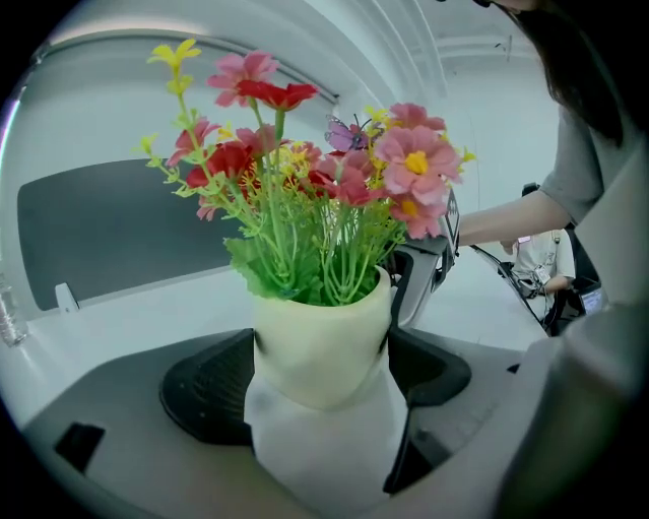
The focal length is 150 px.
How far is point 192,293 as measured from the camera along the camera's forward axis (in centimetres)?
23.1

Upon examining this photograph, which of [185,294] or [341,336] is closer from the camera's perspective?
[341,336]

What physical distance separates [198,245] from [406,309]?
0.38 metres

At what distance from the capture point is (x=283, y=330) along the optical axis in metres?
0.07

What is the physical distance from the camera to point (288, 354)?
0.07m

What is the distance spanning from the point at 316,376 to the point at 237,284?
10.46 inches

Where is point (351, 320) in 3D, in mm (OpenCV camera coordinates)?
(12, 26, 62)

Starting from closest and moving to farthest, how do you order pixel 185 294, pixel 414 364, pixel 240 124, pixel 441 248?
pixel 414 364 → pixel 441 248 → pixel 185 294 → pixel 240 124

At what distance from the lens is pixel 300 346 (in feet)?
0.21

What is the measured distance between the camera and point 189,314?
176 mm

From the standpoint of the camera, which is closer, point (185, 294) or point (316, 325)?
point (316, 325)

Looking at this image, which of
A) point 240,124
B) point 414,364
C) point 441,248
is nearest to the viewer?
point 414,364

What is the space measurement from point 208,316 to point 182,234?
19.5cm

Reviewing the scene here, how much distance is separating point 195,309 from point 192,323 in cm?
3.8

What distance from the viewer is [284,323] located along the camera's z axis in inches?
2.52

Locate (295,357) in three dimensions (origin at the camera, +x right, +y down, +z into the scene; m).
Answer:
(-0.014, 0.047, 0.065)

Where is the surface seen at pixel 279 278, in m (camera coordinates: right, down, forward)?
(-0.021, 0.009, 0.071)

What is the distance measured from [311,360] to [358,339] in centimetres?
2.4

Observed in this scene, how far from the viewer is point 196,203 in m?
0.25

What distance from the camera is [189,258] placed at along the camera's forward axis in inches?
10.50

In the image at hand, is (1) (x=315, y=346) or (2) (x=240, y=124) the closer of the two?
(1) (x=315, y=346)

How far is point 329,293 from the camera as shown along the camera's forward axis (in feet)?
0.24
